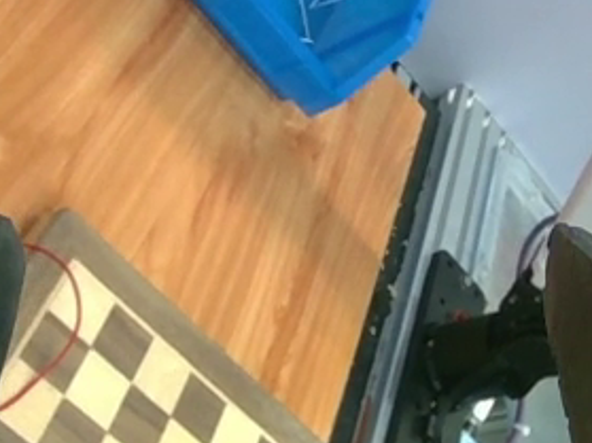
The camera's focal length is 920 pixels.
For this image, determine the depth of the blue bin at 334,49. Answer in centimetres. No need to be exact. 70 centimetres.
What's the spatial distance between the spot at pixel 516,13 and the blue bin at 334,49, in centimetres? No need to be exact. 24 centimetres.
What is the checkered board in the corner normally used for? It's normally used for playing board games such as chess or checkers.
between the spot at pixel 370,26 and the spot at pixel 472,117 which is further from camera The spot at pixel 472,117.
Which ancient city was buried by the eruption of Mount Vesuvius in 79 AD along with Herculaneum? Pompeii
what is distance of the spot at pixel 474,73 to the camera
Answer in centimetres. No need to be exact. 91 centimetres.
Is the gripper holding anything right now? No, the gripper doesn't appear to be holding anything.
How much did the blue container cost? I can't tell what the blue container cost from a photo.
